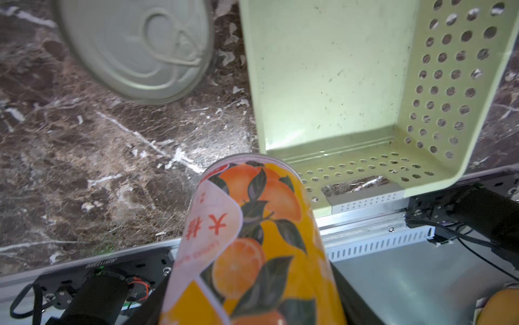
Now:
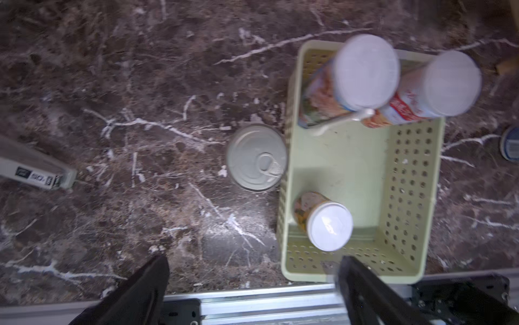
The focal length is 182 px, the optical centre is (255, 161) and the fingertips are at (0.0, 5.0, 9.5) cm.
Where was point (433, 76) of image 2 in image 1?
out of view
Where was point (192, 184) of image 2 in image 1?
[102, 113]
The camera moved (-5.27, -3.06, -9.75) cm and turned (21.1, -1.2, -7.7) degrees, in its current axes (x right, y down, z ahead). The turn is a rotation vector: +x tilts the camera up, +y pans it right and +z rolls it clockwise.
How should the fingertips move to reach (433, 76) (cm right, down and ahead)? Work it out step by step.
Same point in image 1: out of view, so can't triangulate
Estimated depth ≈ 20.0 cm
Right of the camera ≈ 19.7 cm
Down from the camera ≈ -8.8 cm
Offset = (right, down, depth) − fingertips = (19.7, -8.8, 20.0) − (0.0, 5.0, 9.5) = (19.7, -13.8, 10.5) cm
Is that point where the fingertips would close? no
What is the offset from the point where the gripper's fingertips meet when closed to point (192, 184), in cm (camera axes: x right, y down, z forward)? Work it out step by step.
Same point in image 1: (102, 113)
Lens distortion: small
Corrected for the turn = (102, 113) rotated by (-21.1, 1.2, 7.7) degrees = (118, 163)
Disparity in x = 118 − 192 = -74 px
Pixels from centre = 118 − 255 = -137 px
Depth = (focal length × move right − pixels from centre × move ahead) ÷ disparity = (182 × (-5.27) − (-137) × (-9.75)) ÷ (-74) = (-959.14 − 1335.75) ÷ (-74) = -2294.89 ÷ (-74) = 31.0 cm
Right of the camera ≈ -10.8 cm
Down from the camera ≈ 3.6 cm
Offset = (right, down, depth) − fingertips = (-10.8, 3.6, 31.0) − (0.0, 5.0, 9.5) = (-10.8, -1.4, 21.5) cm
Is that point where the fingertips would close? no
